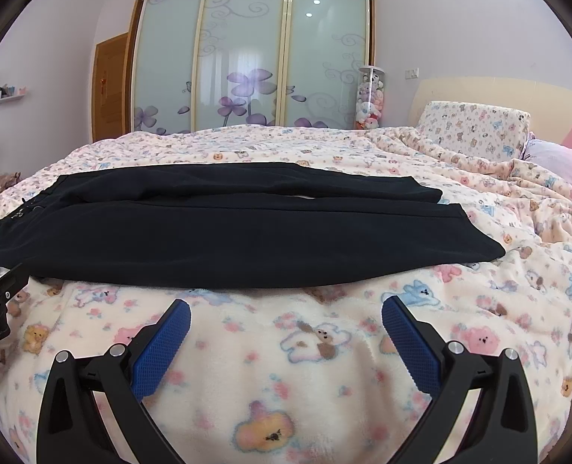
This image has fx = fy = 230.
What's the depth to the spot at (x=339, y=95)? approximately 203 centimeters
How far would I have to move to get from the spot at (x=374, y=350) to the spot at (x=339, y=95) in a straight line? approximately 247 centimeters
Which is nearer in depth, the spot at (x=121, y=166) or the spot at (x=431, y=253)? the spot at (x=431, y=253)
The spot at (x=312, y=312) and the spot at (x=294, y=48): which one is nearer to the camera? the spot at (x=312, y=312)
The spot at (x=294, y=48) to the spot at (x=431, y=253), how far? approximately 241 centimeters
